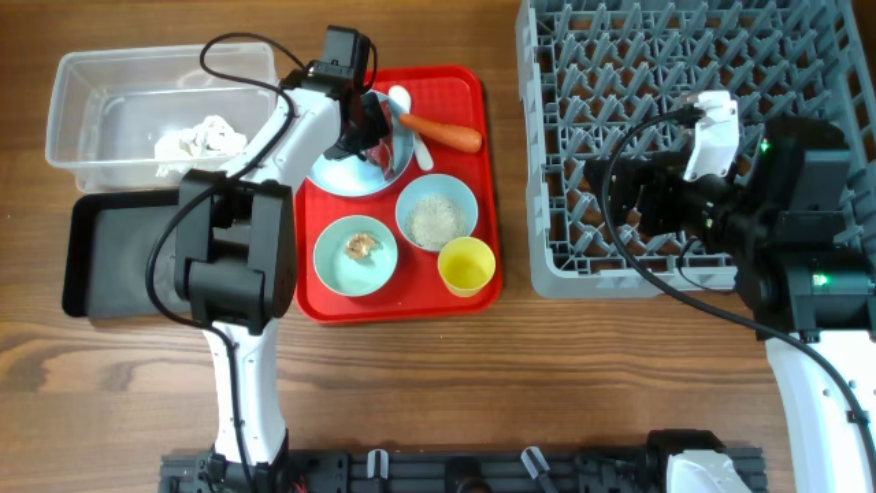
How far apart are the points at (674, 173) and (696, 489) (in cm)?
31.4
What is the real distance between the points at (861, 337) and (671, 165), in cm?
21.2
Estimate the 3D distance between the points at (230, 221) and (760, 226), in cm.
45.8
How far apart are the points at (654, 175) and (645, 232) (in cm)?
5.4
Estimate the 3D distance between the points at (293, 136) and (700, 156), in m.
0.409
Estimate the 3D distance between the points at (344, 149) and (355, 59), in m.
0.147
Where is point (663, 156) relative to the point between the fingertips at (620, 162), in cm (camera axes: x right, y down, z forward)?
4.8, -0.7, 0.9
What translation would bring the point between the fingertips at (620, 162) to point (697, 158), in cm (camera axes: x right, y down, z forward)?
7.1, -0.1, -2.6
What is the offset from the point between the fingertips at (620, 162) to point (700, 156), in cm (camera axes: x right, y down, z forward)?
7.3, -0.2, -2.9
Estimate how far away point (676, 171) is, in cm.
56.0
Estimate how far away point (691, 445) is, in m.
0.680
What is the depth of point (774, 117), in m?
0.501
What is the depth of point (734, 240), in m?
0.528
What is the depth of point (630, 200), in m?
0.579
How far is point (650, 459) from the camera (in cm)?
70.0
